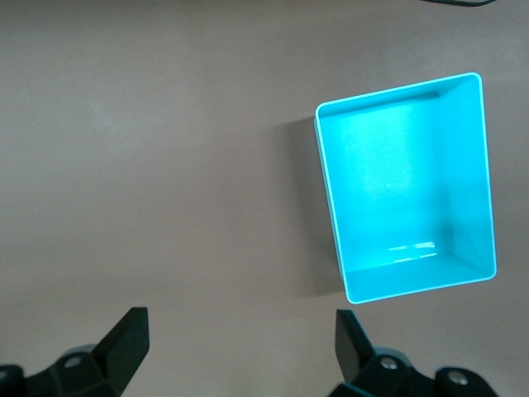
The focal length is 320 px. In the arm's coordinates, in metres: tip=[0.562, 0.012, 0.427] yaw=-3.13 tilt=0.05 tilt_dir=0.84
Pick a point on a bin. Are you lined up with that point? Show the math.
Bin: at (330, 191)
Where the gripper would land: (265, 196)
Gap right in the image ≈ 0.101 m
Gap up in the image ≈ 0.022 m
Image right, in the arm's axes = (cos(yaw), sin(yaw)) = (cos(-3.13), sin(-3.13)) = (-1.000, -0.012)
Image up, in the arm's axes = (-sin(yaw), cos(yaw)) = (0.012, -1.000)
Move = gap right × image right + gap up × image up = 0.101 × (-1.000, -0.012) + 0.022 × (0.012, -1.000) = (-0.101, -0.023) m
Target = tip + move = (0.562, 0.012) + (-0.101, -0.023) = (0.461, -0.011) m
Distance to move = √((-0.101)² + (-0.023)²) = 0.104 m
Lined up (within 0.02 m)? 0.104 ≥ 0.02, so no
